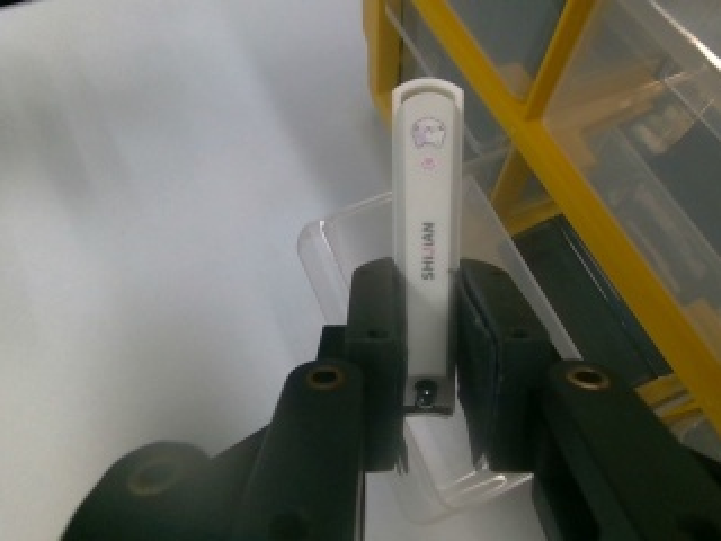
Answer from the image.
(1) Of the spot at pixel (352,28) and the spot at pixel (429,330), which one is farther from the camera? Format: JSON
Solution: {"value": "spot at pixel (352,28)"}
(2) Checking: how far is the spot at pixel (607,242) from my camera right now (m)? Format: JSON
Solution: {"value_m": 0.174}
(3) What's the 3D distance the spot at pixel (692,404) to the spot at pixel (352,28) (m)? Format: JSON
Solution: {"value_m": 0.347}
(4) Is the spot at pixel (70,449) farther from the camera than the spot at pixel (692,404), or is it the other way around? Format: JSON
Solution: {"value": "spot at pixel (70,449)"}
